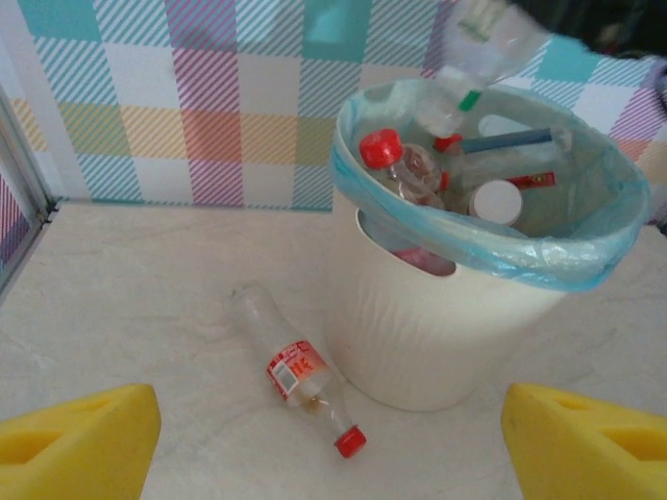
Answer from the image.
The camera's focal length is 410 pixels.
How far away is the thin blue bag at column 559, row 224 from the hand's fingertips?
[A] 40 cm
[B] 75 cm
A
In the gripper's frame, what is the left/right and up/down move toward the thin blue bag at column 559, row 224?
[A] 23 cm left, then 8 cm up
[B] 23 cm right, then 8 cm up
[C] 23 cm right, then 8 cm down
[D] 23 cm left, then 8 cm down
C
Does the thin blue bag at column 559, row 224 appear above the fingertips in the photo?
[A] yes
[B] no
A
